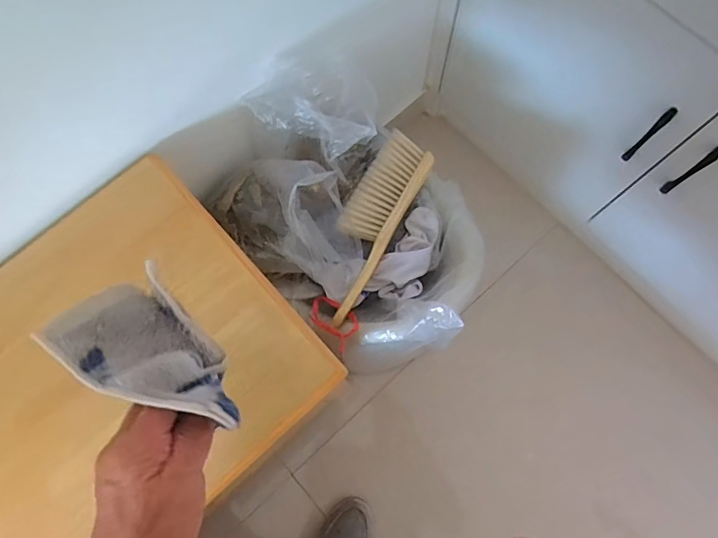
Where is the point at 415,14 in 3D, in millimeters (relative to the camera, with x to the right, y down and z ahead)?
(109, -489, 926)

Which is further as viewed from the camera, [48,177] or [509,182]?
[509,182]

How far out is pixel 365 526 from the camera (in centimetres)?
91.7

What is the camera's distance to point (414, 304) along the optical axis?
0.666 m

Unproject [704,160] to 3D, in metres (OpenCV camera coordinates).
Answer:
(0.504, -0.159, 0.704)

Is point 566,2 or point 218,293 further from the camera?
point 566,2

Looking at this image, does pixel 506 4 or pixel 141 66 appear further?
pixel 141 66

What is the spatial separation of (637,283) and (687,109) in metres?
0.473

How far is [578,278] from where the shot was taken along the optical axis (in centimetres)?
116.7

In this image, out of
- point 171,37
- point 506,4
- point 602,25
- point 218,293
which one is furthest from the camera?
point 171,37

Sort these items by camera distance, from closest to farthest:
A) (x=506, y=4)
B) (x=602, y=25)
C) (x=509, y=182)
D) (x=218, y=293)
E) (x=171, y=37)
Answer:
(x=218, y=293) → (x=602, y=25) → (x=506, y=4) → (x=171, y=37) → (x=509, y=182)

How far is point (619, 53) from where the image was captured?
27.65 inches

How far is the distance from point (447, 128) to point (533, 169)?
0.246 metres

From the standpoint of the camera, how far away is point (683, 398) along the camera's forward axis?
1.129 m

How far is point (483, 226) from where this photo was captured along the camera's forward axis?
4.167 ft

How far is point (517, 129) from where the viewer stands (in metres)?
1.027

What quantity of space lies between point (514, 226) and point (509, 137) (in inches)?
9.78

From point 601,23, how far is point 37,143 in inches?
37.28

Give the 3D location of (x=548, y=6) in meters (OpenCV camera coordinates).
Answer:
(0.294, -0.406, 0.748)

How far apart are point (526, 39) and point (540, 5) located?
0.289 feet

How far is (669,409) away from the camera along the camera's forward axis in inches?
46.45

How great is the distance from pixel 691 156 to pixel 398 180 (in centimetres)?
43.8

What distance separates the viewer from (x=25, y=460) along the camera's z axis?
21.08 inches
